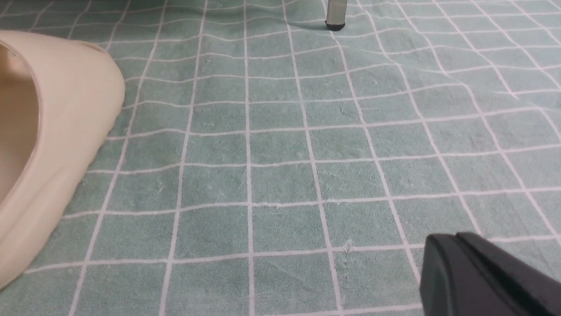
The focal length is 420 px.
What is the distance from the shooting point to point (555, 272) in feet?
0.82

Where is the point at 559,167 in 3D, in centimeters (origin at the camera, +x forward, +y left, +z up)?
(31.0, -20.3, -0.7)

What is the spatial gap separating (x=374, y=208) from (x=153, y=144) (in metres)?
0.18

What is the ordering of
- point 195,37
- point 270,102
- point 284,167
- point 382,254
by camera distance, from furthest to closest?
point 195,37, point 270,102, point 284,167, point 382,254

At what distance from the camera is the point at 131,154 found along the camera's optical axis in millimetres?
325

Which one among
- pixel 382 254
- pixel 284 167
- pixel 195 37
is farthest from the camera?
pixel 195 37

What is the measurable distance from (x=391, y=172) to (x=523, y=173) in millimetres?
94

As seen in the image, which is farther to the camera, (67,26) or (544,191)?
(67,26)

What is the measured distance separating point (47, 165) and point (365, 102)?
0.824 ft

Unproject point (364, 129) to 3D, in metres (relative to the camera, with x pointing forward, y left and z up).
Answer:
(0.346, -0.068, 0.023)

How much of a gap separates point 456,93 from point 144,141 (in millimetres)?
271

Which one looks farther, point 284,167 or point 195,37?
point 195,37

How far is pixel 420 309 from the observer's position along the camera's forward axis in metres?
0.23

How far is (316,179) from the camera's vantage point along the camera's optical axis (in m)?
0.30

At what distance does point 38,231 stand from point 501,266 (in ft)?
0.84

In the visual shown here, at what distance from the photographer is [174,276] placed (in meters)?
0.25

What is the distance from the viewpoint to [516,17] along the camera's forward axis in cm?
48.8

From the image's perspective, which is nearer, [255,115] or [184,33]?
[255,115]

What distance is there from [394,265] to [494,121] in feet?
0.56

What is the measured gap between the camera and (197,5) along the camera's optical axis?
0.52 metres

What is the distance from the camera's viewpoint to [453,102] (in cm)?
37.0

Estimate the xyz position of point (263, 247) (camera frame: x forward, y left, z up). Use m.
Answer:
(0.263, 0.011, -0.056)

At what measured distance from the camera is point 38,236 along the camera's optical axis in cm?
25.6
